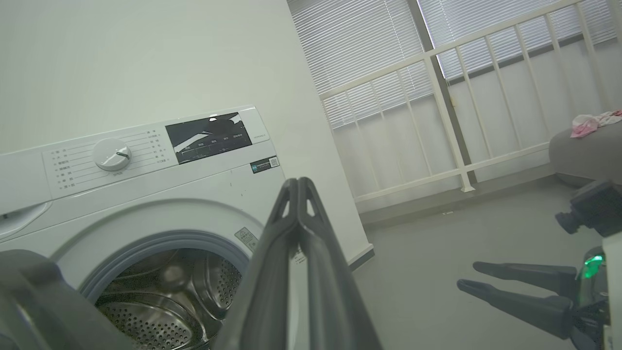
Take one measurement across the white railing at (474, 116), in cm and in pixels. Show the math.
Actual span ≈ 88.9 cm
Edge pixels: (446, 44), (493, 164)
Span in the image = √((493 - 446)² + (164 - 44)²) = 129 px
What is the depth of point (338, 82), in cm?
179.0
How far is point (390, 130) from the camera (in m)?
1.80
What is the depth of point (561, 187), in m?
1.35
